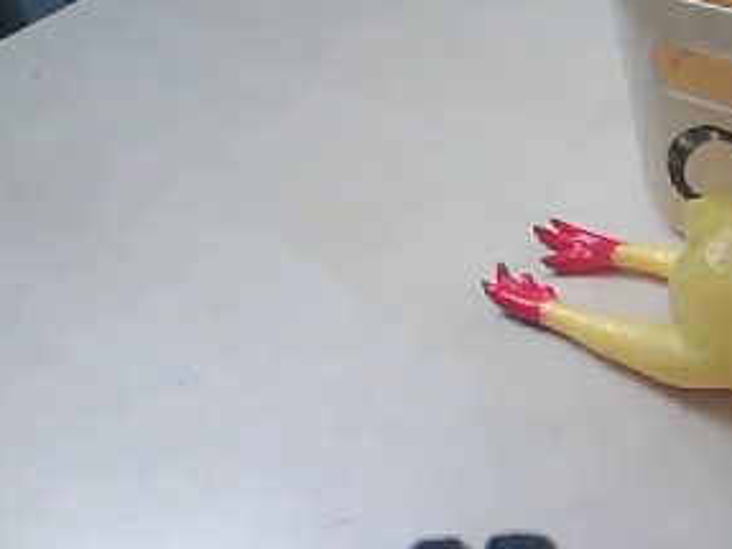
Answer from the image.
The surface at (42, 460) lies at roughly 23.8 in from the camera.
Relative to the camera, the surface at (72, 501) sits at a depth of 22.7 in.
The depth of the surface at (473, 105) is 29.9 in.
